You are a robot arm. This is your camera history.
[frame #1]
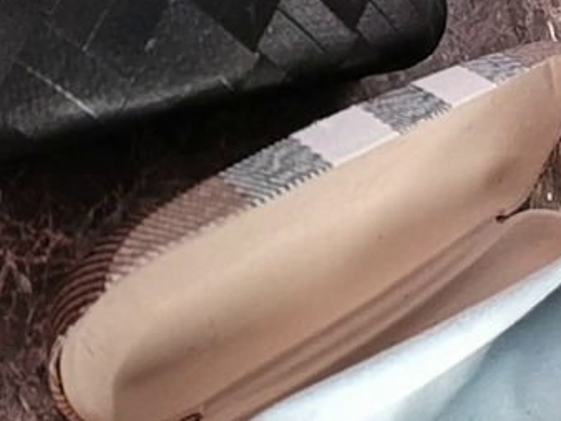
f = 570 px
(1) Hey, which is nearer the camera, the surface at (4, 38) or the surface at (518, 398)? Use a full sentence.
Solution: Of the surface at (518, 398) and the surface at (4, 38), the one nearer the lens is the surface at (4, 38).
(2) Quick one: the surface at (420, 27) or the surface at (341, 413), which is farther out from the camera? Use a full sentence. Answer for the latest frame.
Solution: Out of the surface at (341, 413) and the surface at (420, 27), the one further from the camera is the surface at (420, 27).
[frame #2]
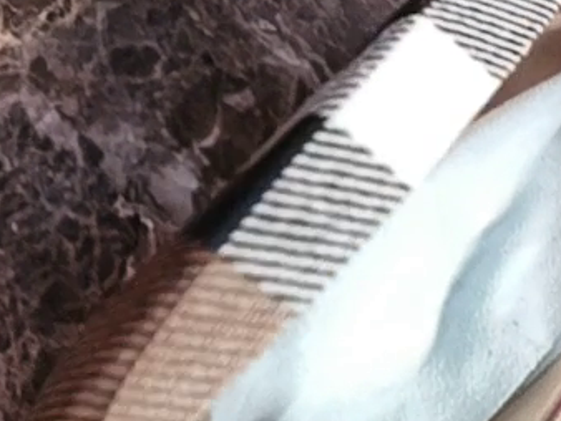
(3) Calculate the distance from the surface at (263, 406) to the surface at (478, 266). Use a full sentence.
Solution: Between the surface at (263, 406) and the surface at (478, 266), the distance is 5.5 centimeters.
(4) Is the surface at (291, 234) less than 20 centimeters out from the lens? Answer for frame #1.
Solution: Yes.
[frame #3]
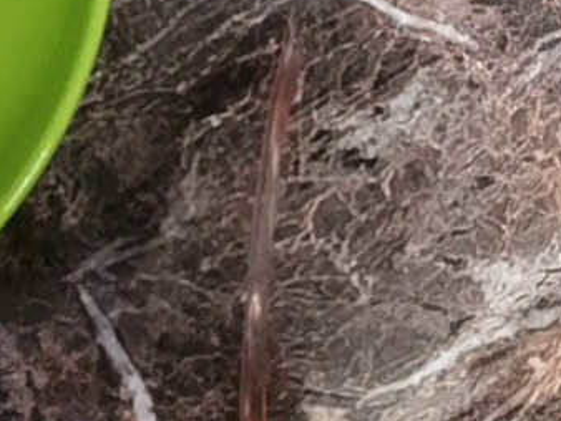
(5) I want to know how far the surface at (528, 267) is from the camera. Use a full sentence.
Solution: The z-distance from the camera to the surface at (528, 267) is 13.1 centimeters.
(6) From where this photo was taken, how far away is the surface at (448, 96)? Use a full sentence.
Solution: In camera coordinates, the surface at (448, 96) has a depth of 12.9 centimeters.
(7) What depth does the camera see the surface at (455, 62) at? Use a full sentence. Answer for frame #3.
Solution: The distance from the camera to the surface at (455, 62) is 13.0 centimeters.
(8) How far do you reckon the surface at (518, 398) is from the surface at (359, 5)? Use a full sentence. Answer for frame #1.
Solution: The real-world distance between the surface at (518, 398) and the surface at (359, 5) is approximately 10.2 centimeters.
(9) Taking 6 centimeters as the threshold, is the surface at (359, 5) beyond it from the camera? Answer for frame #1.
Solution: Yes.
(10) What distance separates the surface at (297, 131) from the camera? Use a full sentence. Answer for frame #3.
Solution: The picture puts the surface at (297, 131) at a depth of 12.2 centimeters.
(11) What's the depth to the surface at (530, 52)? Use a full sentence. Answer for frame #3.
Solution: The surface at (530, 52) has a depth from the camera of 13.5 centimeters.
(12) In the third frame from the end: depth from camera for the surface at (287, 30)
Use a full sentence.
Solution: Relative to the camera, the surface at (287, 30) sits at a depth of 11.7 centimeters.
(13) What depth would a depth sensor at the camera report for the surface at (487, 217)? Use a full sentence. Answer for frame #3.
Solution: The surface at (487, 217) appears at a camera distance of 12.9 centimeters.
